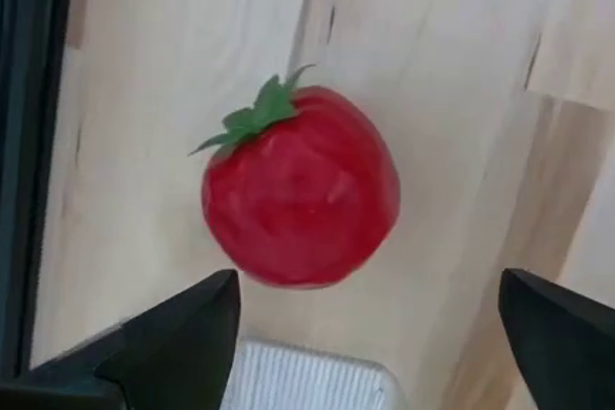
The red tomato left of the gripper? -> yes
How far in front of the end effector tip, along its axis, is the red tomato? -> 3.0cm
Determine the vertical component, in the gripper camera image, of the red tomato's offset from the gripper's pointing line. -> 1.7cm up
